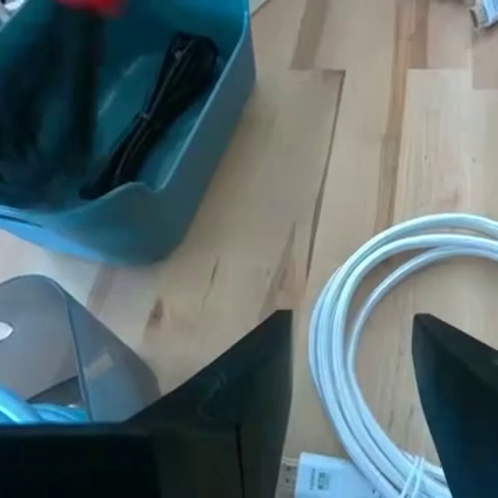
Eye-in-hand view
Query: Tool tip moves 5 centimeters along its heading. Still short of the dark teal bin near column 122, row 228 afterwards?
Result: Yes
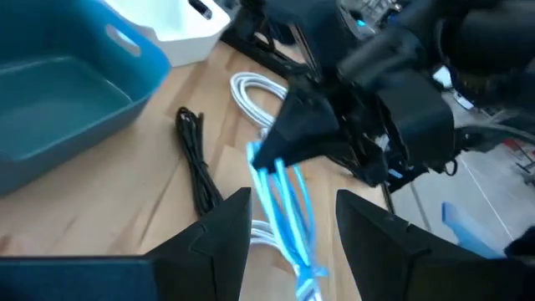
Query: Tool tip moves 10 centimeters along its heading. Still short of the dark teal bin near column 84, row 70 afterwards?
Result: Yes
